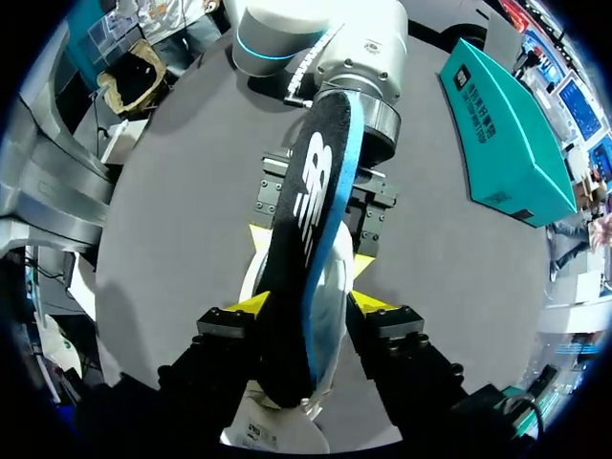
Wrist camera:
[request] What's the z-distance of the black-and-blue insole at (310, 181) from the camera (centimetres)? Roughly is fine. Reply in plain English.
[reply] The range from the camera to the black-and-blue insole at (310, 181) is 10 cm.
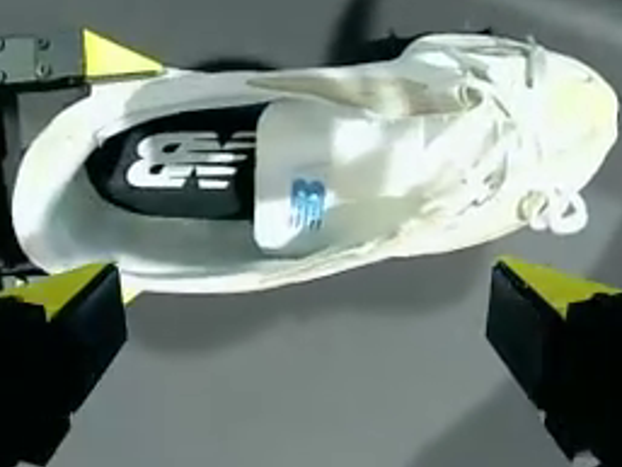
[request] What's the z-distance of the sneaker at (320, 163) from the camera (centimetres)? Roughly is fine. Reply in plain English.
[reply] The range from the camera to the sneaker at (320, 163) is 19 cm.
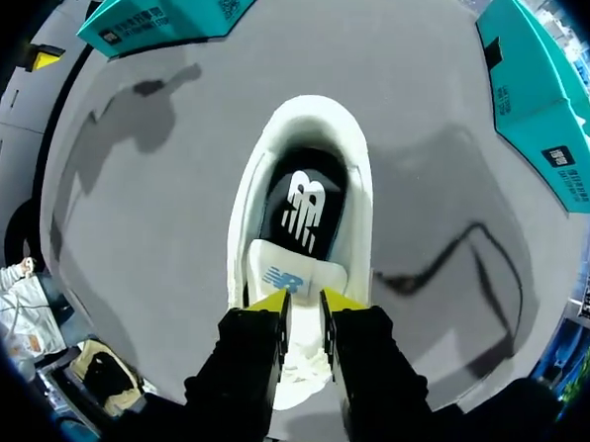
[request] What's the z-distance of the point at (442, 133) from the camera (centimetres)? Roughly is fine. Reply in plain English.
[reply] The range from the camera to the point at (442, 133) is 18 cm.
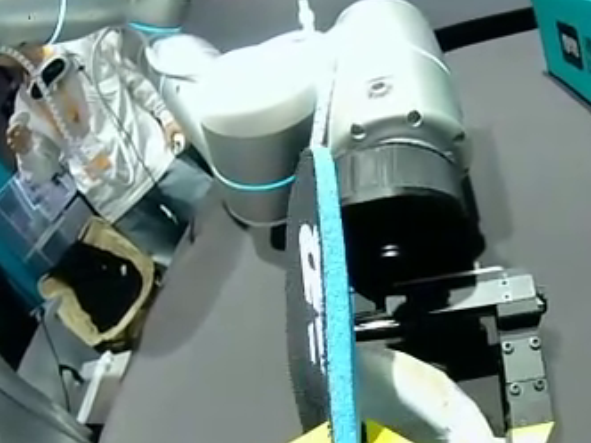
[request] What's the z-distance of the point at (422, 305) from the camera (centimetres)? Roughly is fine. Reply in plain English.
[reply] The range from the camera to the point at (422, 305) is 17 cm.
